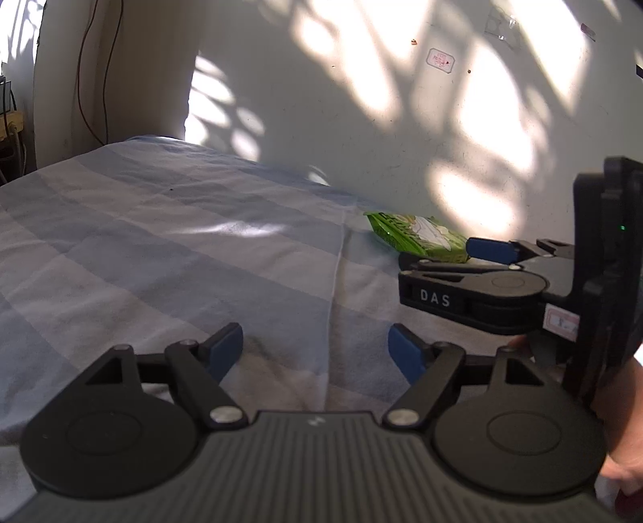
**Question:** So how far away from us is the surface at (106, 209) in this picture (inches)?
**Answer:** approximately 8.8 in

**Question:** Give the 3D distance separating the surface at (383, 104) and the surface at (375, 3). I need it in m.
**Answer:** approximately 0.141 m

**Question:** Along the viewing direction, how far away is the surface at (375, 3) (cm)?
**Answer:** approximately 26.6 cm

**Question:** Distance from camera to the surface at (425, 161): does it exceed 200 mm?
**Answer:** yes

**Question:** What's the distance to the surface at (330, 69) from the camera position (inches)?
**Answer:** approximately 13.0 in

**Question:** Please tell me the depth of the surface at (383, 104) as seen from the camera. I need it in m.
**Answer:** approximately 0.339 m

